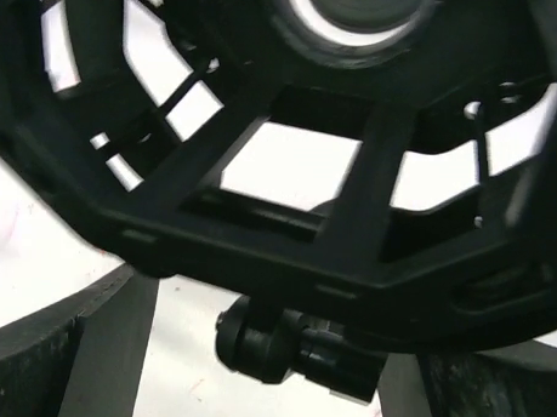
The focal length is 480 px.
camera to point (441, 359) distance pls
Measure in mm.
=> approx. 80 mm
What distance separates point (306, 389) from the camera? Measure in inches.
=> approx. 14.5 in
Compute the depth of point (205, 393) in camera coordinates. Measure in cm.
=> approx. 38.7 cm
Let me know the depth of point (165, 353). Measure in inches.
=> approx. 15.6 in
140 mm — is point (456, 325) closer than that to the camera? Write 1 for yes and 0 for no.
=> 1
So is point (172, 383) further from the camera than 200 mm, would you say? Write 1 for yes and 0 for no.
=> 1
